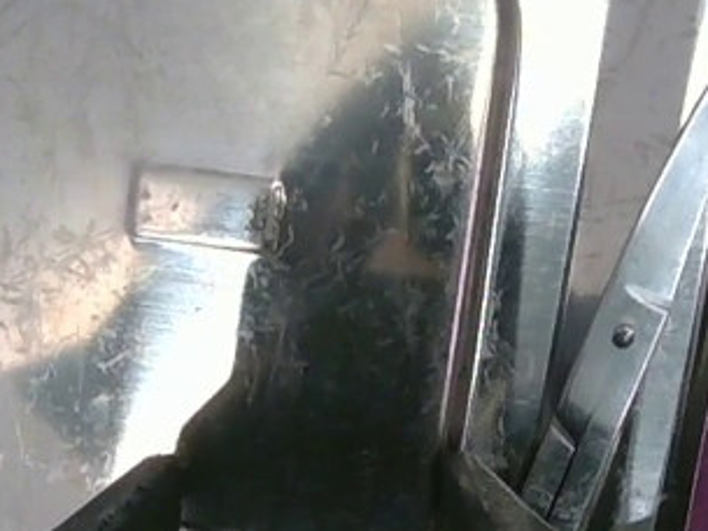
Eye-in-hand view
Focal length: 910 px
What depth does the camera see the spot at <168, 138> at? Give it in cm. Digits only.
15.1
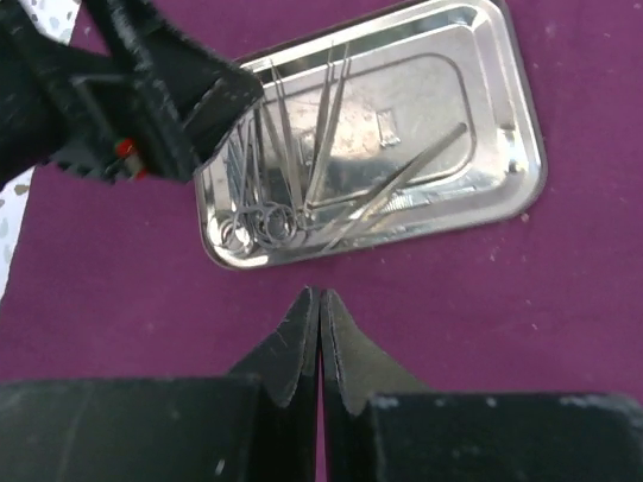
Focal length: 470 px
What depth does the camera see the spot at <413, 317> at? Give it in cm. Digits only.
31.0
